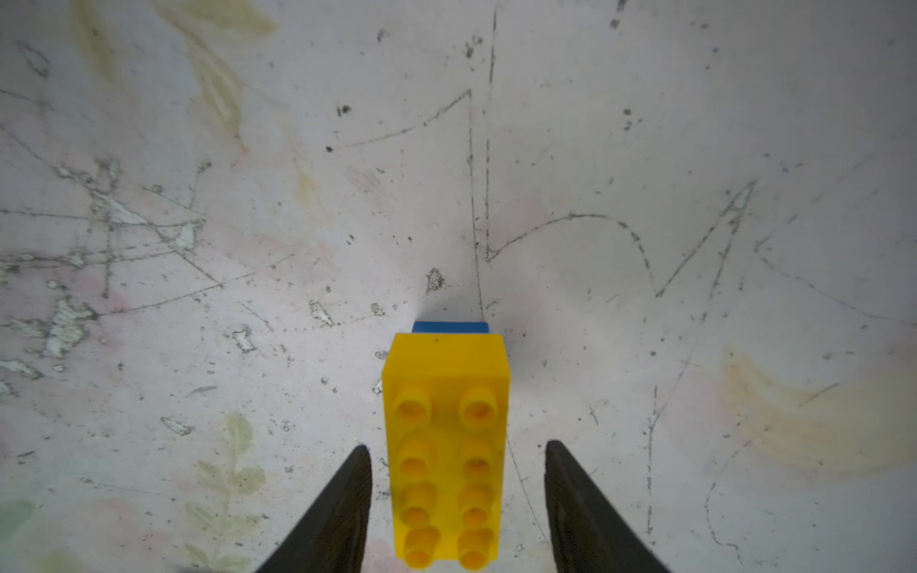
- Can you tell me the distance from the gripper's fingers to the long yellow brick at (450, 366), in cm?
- 3.3 cm.
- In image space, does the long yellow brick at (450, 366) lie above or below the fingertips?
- Above.
